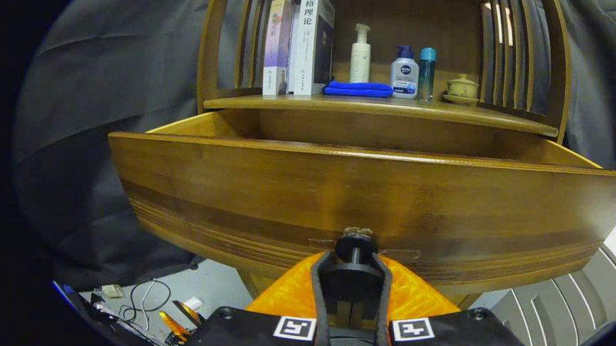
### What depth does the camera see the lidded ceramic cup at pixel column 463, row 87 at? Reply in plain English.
I'd estimate 400 mm.

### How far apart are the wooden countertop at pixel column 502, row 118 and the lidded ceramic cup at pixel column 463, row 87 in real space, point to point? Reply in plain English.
That's roughly 243 mm.

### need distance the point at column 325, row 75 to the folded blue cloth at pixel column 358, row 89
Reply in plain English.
That's roughly 109 mm.

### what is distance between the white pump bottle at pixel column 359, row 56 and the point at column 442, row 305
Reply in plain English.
Just about 516 mm.

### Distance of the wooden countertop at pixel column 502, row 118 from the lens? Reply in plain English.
Looks like 218 mm.

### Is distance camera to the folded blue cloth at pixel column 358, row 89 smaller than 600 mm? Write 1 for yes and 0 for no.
1

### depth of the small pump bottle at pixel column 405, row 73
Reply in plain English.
I'd say 420 mm.

